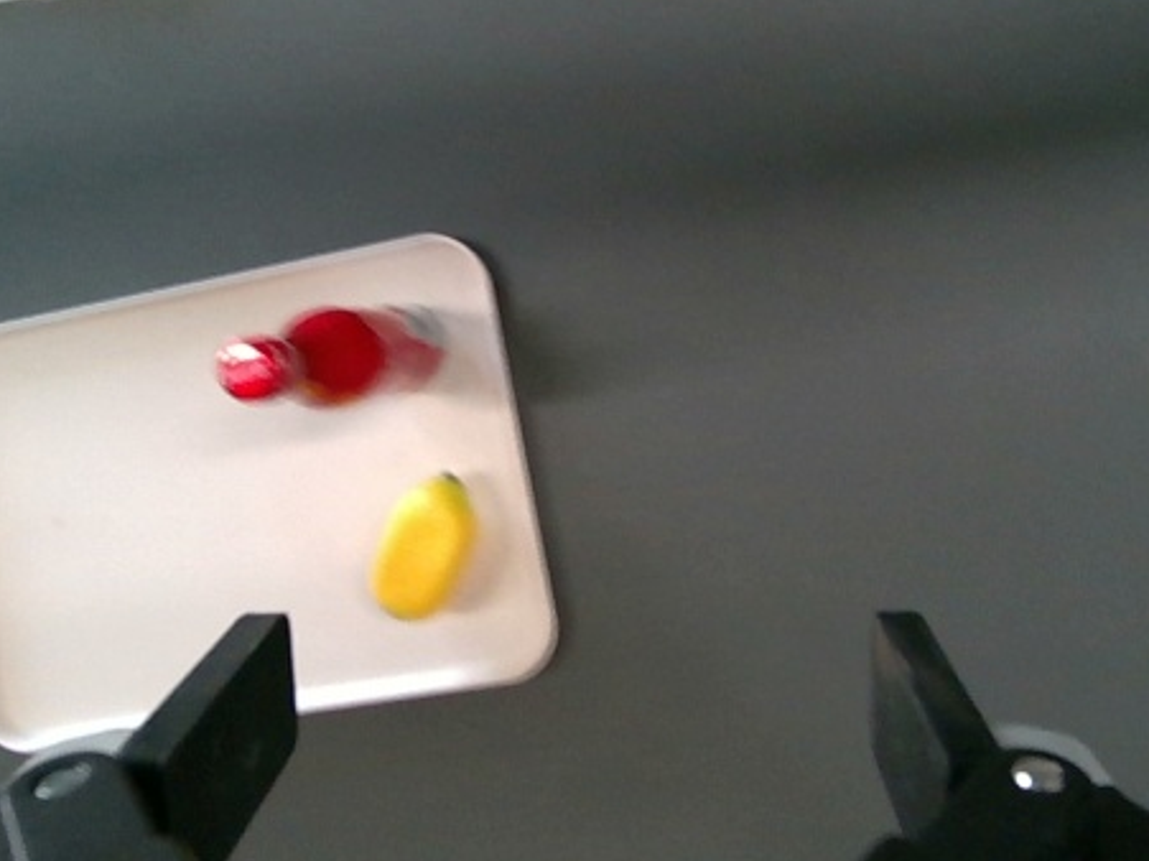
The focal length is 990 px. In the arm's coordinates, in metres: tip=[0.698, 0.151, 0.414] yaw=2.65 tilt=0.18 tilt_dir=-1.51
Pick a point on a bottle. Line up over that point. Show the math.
Bottle: at (335, 355)
Spot straight below the gripper: (691, 404)
Offset right in the picture ≈ -0.169 m
Offset up in the picture ≈ 0.034 m
Picture right, in the arm's axes = (cos(yaw), sin(yaw)) = (cos(2.65), sin(2.65)) = (-0.882, 0.472)
Picture up, in the arm's axes = (-sin(yaw), cos(yaw)) = (-0.472, -0.882)
Move = offset right × picture right + offset up × picture up = -0.169 × (-0.882, 0.472) + 0.034 × (-0.472, -0.882) = (0.133, -0.110) m
New position = tip + move = (0.698, 0.151) + (0.133, -0.110) = (0.831, 0.041) m
Length of the move = √(0.133² + (-0.110)²) = 0.173 m
Lined up already (within 0.02 m)? 0.173 ≥ 0.02, so no
